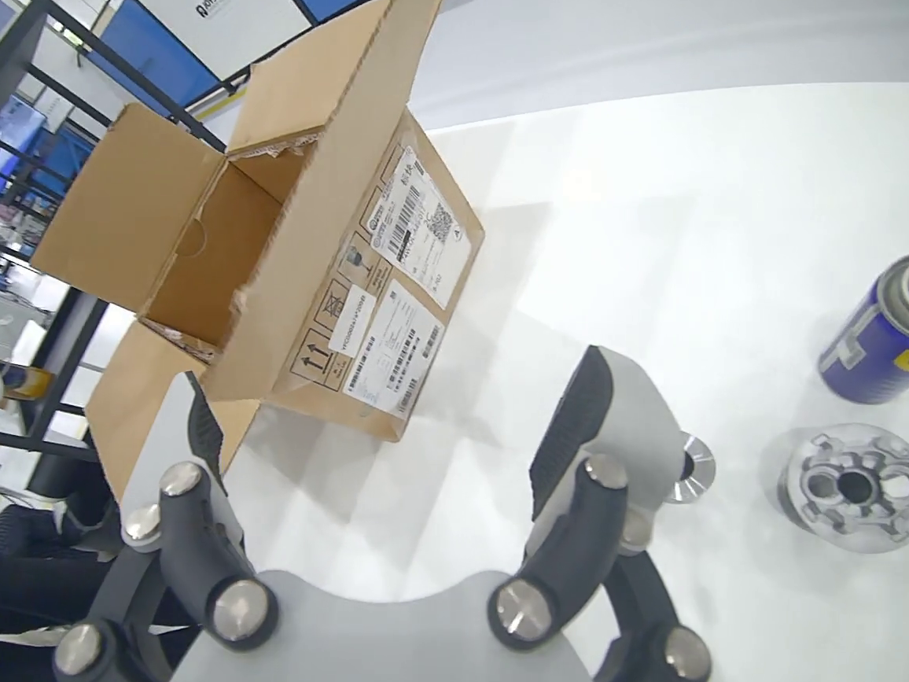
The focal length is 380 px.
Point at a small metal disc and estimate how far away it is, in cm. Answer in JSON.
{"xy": [694, 470], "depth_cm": 19.6}
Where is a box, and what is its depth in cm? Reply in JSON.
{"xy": [380, 290], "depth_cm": 31.4}
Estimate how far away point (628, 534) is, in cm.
7.6
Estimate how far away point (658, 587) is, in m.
0.073
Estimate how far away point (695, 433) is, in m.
0.240
